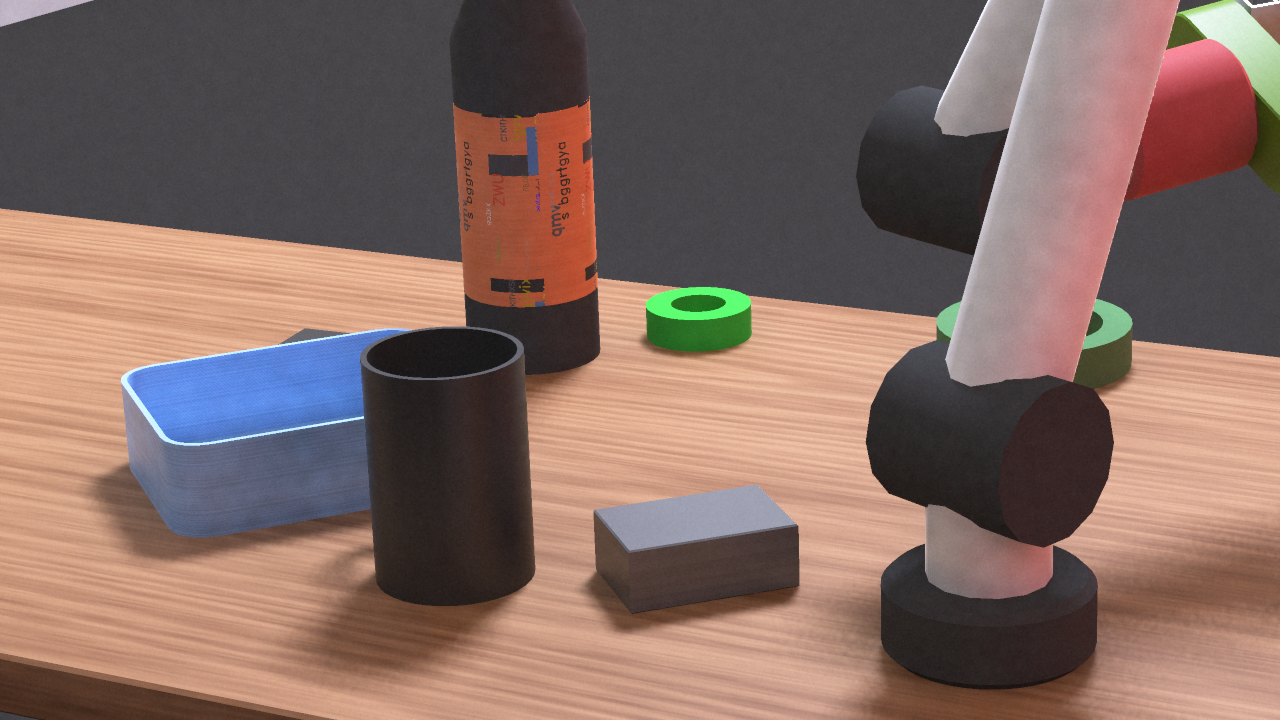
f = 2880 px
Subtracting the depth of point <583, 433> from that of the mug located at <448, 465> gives -0.23 m.
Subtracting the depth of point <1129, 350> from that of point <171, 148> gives 3.24 m.
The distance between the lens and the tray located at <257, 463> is 1.41 m.
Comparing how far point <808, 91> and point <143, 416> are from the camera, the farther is point <808, 91>.
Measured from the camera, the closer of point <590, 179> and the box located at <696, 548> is the box located at <696, 548>.
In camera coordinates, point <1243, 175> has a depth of 4.43 m.
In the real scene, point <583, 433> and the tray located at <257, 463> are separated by 0.20 m, point to point.
